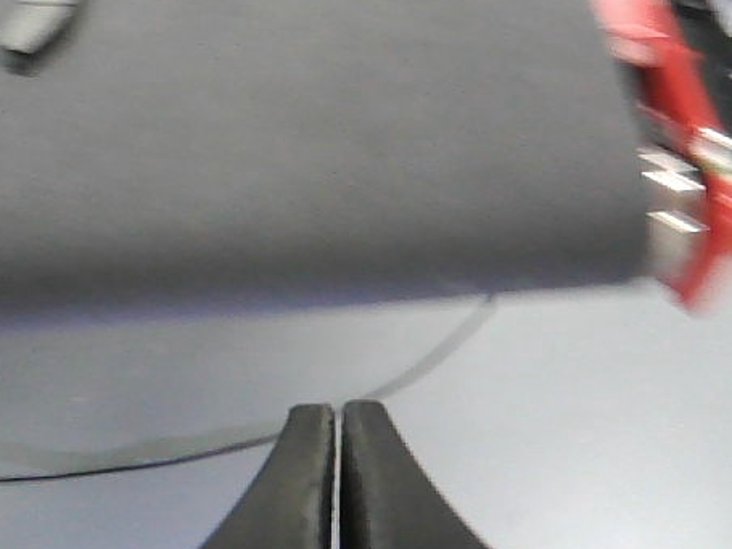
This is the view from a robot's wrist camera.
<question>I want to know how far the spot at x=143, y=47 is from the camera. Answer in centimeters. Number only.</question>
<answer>54.9</answer>
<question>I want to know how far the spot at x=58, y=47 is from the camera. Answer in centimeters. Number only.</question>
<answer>55.1</answer>
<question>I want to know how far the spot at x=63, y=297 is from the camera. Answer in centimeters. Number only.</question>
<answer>44.6</answer>
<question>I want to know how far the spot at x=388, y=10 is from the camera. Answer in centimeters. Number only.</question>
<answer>56.4</answer>
